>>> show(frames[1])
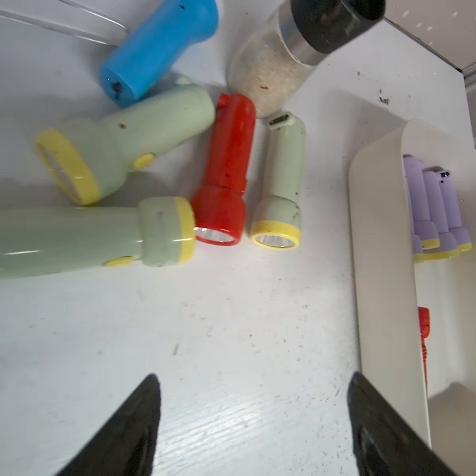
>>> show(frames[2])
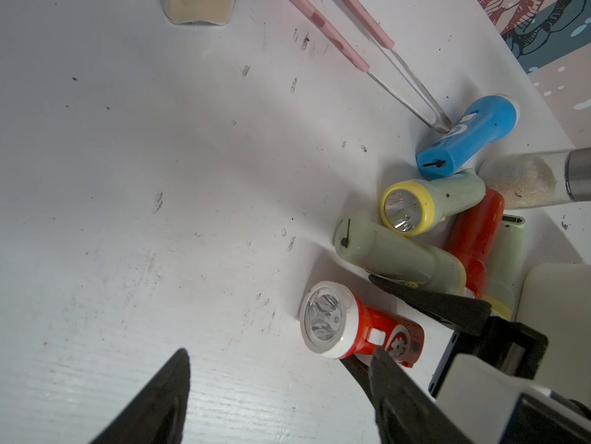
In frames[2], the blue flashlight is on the right.
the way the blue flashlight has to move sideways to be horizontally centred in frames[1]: right.
